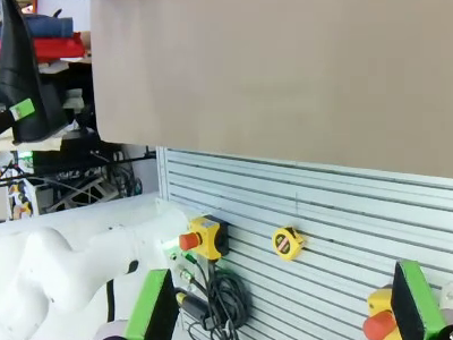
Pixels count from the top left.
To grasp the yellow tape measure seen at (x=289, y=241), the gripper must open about 58 mm.
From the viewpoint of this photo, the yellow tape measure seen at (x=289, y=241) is 741 mm away.
